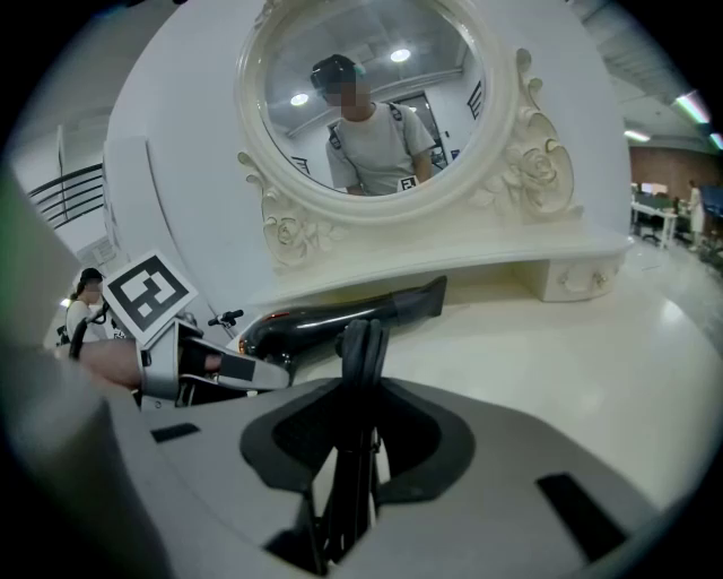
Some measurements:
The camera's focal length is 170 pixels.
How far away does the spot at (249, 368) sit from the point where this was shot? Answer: 13.2cm
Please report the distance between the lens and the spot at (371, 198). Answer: 27.5cm
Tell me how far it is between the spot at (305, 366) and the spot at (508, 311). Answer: 30.7cm
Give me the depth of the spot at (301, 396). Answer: 7.3cm
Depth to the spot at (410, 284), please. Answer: 24.0cm
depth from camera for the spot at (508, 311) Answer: 19.8cm
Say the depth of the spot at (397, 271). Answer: 22.7cm
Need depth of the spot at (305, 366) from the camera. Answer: 23.5cm
